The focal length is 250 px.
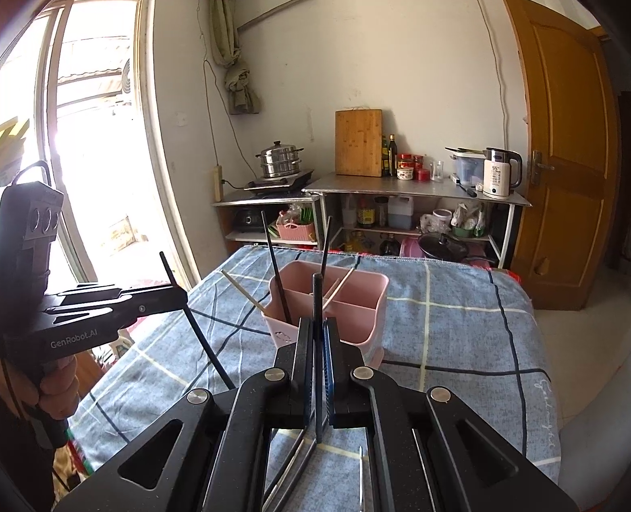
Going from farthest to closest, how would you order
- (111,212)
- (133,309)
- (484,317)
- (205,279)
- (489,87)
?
(111,212) > (489,87) > (205,279) > (484,317) > (133,309)

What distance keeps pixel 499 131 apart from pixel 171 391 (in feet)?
6.039

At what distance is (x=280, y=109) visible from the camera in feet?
5.008

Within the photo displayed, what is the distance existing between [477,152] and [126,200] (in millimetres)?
4128

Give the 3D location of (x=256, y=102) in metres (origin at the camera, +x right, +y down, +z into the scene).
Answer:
(-0.428, -1.125, 1.525)

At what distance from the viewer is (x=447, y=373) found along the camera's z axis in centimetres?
29.2

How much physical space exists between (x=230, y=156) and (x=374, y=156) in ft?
3.165

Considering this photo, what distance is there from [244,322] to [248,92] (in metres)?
1.711

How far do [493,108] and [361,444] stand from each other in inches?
67.39

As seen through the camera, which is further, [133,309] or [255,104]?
[255,104]

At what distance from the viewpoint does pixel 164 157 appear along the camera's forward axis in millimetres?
1115

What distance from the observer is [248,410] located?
0.059m

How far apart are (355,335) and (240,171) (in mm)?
1651

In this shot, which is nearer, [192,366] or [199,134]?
[192,366]

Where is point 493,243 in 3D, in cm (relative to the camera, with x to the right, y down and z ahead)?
(104.2, -8.2, 118.1)

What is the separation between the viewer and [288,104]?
1.489m

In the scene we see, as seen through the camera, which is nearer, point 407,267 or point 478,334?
point 478,334

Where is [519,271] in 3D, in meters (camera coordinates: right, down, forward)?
(1.195, 0.078, 1.090)

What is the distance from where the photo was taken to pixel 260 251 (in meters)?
0.709

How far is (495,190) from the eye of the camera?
0.903m

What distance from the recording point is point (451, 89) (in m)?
1.071

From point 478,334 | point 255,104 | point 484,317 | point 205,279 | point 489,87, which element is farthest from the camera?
point 255,104

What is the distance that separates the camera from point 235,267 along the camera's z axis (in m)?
0.651
